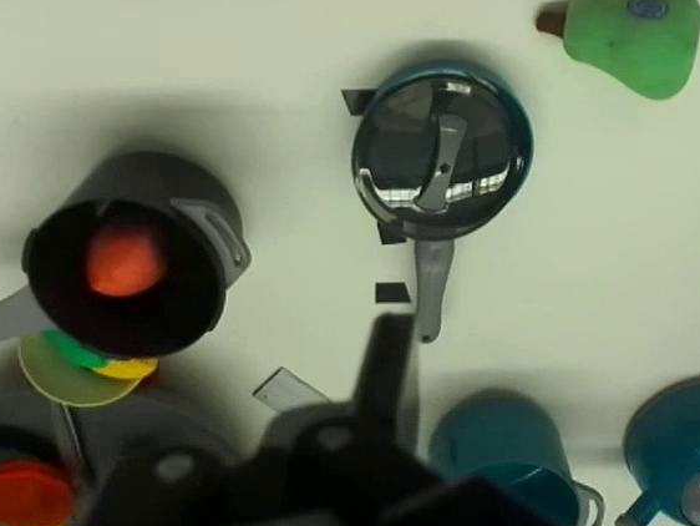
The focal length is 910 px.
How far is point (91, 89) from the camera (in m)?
0.573
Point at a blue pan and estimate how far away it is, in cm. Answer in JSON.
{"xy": [431, 271], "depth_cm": 63.3}
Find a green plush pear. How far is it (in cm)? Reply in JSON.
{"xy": [639, 39], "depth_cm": 53.4}
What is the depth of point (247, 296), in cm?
66.1
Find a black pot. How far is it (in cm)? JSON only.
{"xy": [166, 182], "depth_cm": 54.8}
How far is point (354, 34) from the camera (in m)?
0.572
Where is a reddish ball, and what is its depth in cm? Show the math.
Location: (125, 261)
Edges: (125, 224), (125, 298)
Apparent span = 298 − 224 = 74 px
Physical span ≈ 4.7 cm
Distance = focal length × physical span / apparent span = 910 × 4.7 / 74 = 57.8 cm
